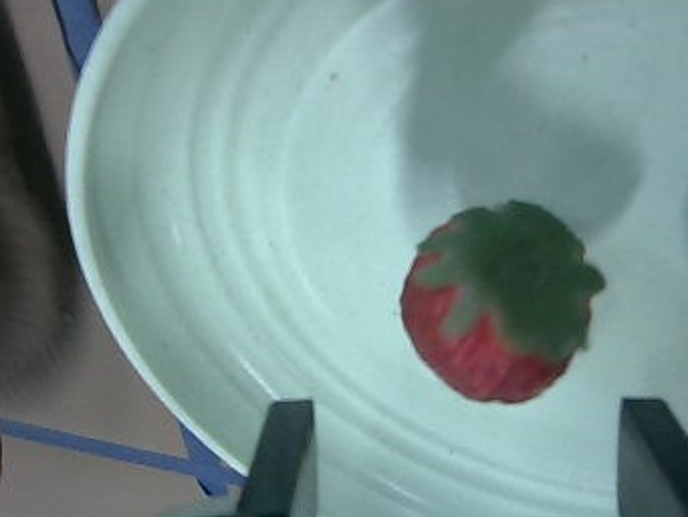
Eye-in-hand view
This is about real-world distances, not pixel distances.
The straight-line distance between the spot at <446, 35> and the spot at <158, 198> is 61 mm.
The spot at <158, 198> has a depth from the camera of 166 mm.
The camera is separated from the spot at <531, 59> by 135 mm.
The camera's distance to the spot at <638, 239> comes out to 157 mm.
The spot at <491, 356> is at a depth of 157 mm.
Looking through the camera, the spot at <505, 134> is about 147 mm away.
